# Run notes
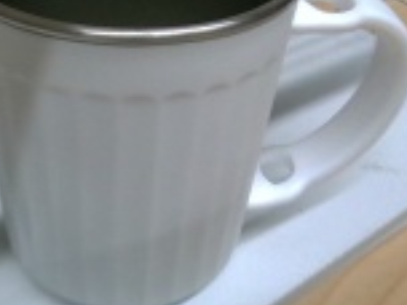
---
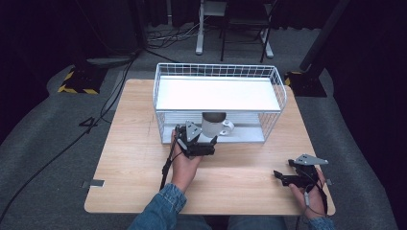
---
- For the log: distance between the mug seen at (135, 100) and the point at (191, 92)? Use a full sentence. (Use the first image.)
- The distance separating the mug seen at (135, 100) and the point at (191, 92) is roughly 12 millimetres.
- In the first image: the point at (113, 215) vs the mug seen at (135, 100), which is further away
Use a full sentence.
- Out of the point at (113, 215) and the mug seen at (135, 100), the one further from the camera is the point at (113, 215).
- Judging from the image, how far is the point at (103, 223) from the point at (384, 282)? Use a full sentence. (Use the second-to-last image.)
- The point at (103, 223) and the point at (384, 282) sit about 126 millimetres from each other.
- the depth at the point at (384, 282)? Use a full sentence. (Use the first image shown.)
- The point at (384, 282) sits 228 millimetres from the camera.
